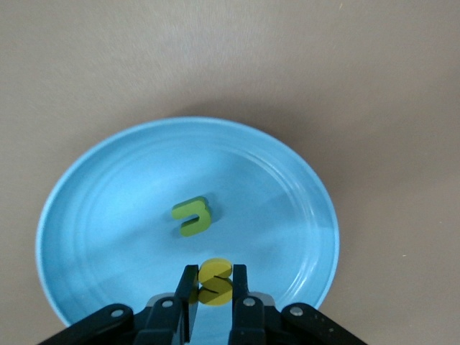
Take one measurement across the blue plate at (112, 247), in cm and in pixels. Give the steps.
Real size ≈ 18.3 cm
Opposite edges: (38, 227), (332, 206)
Size in the image = √((332 − 38)² + (227 − 206)²) = 295 px
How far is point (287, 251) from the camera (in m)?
0.207
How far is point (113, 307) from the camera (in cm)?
11.0
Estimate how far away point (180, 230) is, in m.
0.191
